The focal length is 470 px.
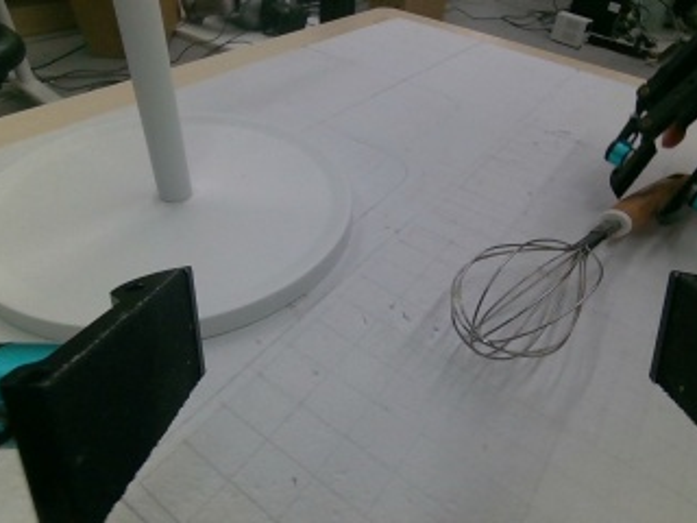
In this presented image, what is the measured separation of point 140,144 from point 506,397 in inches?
10.98

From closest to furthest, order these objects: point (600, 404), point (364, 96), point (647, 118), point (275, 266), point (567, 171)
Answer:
point (600, 404), point (275, 266), point (647, 118), point (567, 171), point (364, 96)

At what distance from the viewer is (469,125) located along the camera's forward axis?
0.410 meters

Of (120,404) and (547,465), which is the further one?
(547,465)

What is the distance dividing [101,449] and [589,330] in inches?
9.22

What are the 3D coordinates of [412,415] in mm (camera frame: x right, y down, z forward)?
(27, 64, 197)

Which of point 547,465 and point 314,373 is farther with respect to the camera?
point 314,373

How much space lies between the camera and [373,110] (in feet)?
1.373

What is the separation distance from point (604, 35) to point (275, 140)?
10.527 feet

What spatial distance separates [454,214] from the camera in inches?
12.09

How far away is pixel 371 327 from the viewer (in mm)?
232

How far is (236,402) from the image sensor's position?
19.8 centimetres

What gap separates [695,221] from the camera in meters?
0.321

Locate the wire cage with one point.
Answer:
[526, 297]

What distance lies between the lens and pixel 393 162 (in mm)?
352

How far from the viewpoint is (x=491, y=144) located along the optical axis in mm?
385

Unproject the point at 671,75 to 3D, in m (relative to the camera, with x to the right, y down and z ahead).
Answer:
(0.209, -0.121, 0.290)

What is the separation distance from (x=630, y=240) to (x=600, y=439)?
0.521ft
